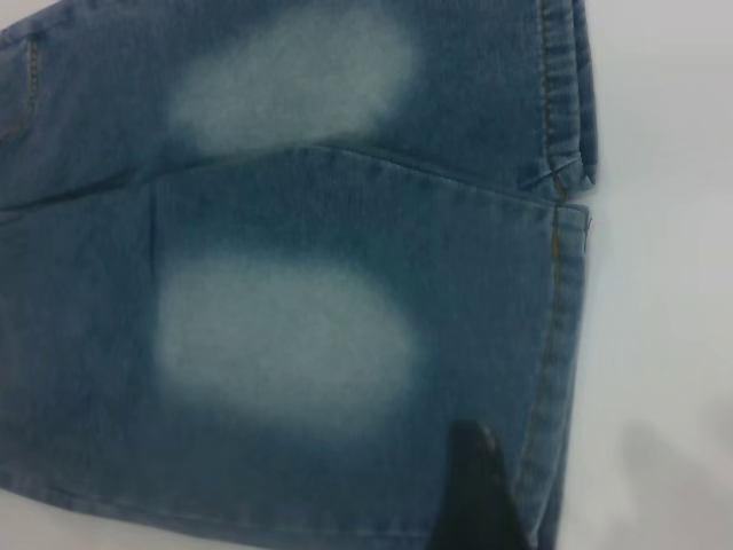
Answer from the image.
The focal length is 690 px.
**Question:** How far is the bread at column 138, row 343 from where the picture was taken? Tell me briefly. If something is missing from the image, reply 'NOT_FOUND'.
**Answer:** NOT_FOUND

**Question:** Are the camera and the pants at column 285, row 331 more than 20 inches apart? True or false? If something is missing from the image, reply 'NOT_FOUND'.
**Answer:** false

**Question:** I want to know how far the stitched leg hem at column 560, row 344 is from the camera. Use a full sentence. If something is missing from the image, reply 'NOT_FOUND'.
**Answer:** The range from the camera to the stitched leg hem at column 560, row 344 is 14.1 inches.

**Question:** Tell me: the spot at column 280, row 217 or the spot at column 534, row 520, which is nearer the camera? Use a full sentence.
**Answer:** Comparing how far the spot at column 280, row 217 and the spot at column 534, row 520 are from the camera, the nearer is the spot at column 534, row 520.

